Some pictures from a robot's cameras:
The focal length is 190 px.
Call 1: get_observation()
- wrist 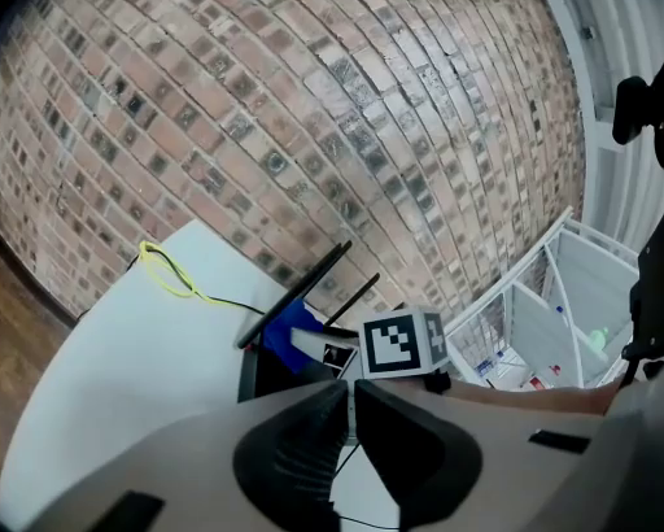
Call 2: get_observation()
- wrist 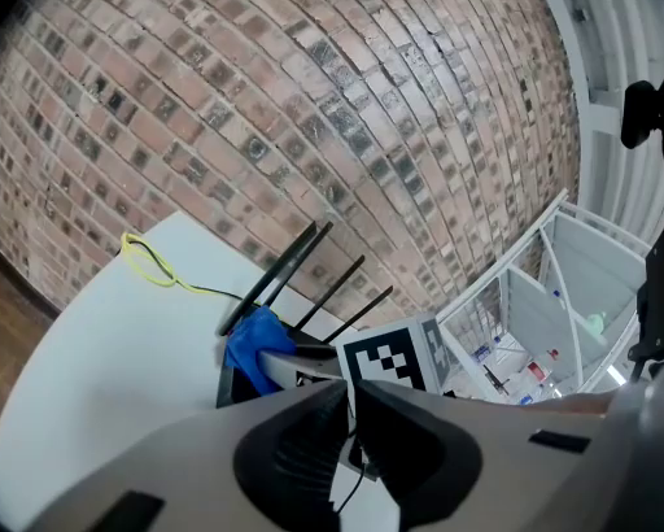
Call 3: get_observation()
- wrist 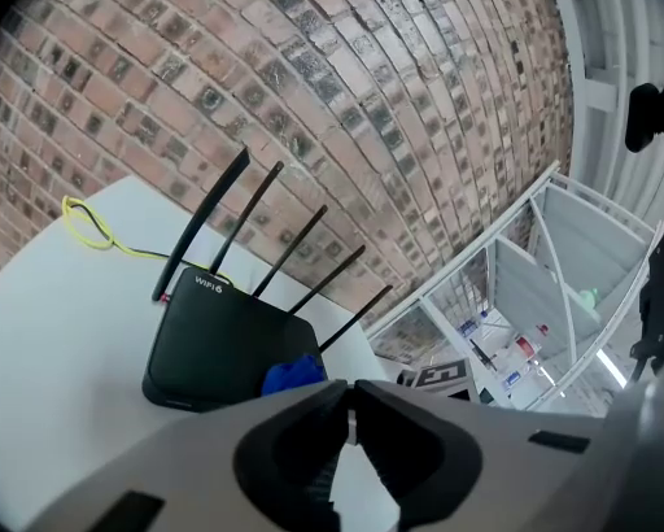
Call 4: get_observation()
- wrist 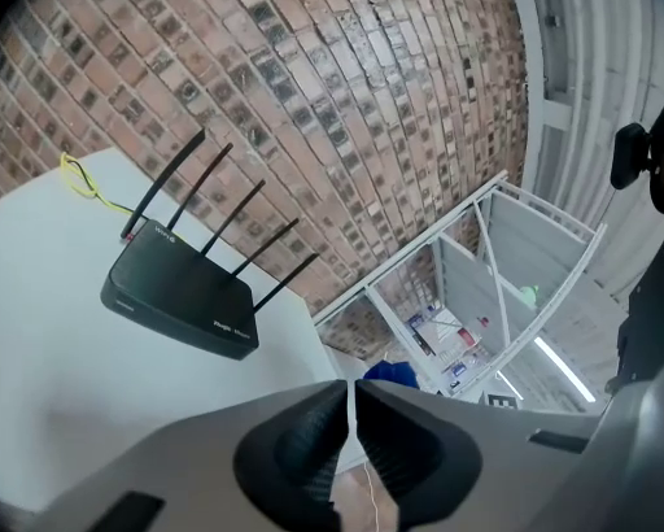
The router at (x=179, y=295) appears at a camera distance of 24.8 centimeters.
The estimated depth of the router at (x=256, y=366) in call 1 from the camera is 22.6 centimeters.
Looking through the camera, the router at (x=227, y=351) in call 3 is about 20.5 centimeters away.
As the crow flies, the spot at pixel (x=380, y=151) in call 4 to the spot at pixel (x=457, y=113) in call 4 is 39.3 centimeters.
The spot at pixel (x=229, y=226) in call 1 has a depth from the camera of 44.0 centimeters.
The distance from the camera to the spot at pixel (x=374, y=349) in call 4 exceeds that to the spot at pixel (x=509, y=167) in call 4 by 65.4 centimeters.
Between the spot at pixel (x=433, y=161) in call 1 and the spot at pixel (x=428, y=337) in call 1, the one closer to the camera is the spot at pixel (x=428, y=337) in call 1.
